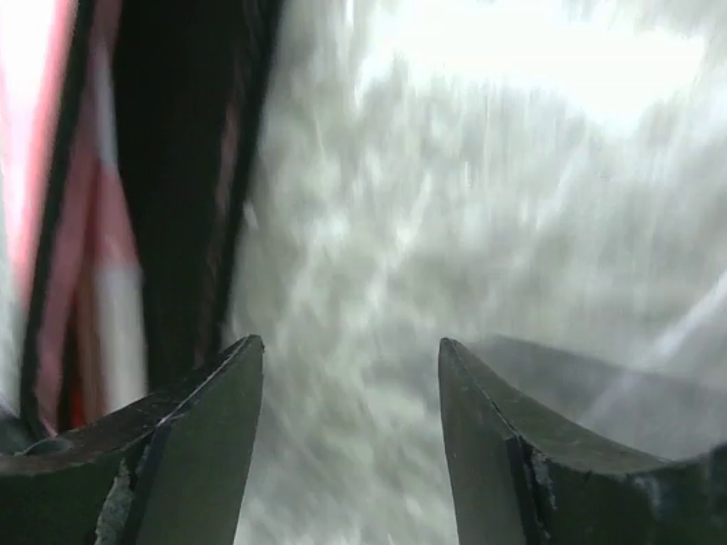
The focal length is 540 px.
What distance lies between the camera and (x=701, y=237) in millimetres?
117

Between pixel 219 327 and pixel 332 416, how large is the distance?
0.071 metres

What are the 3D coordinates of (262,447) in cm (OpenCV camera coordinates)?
(-4.6, 8.0, 24.4)

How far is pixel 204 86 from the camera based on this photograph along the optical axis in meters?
0.199

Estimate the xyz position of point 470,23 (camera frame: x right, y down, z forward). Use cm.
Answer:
(2.8, -6.6, 14.3)

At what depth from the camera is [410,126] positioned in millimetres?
161

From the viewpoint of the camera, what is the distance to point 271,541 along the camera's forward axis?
25.5 centimetres

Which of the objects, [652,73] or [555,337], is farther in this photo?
[555,337]

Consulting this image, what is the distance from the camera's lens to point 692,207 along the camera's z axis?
0.117 metres

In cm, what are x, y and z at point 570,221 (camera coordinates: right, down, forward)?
(5.2, -1.3, 13.5)

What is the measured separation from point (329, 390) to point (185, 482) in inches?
4.74

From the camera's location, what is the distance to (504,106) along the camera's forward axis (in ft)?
0.462

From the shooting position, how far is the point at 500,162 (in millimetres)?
145

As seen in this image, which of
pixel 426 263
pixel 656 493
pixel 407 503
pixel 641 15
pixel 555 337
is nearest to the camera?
pixel 656 493

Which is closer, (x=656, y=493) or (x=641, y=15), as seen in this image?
(x=656, y=493)

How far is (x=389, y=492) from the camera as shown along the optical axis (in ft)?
0.642

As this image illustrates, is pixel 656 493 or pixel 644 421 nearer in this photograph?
pixel 656 493

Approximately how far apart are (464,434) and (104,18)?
0.151 meters

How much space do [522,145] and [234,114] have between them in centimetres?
11.0

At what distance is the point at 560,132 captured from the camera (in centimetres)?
13.3

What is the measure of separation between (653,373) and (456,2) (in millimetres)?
108

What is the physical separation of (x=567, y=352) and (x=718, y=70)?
0.240ft

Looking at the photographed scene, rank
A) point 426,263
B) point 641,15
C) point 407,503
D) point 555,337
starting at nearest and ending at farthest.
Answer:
1. point 641,15
2. point 555,337
3. point 426,263
4. point 407,503
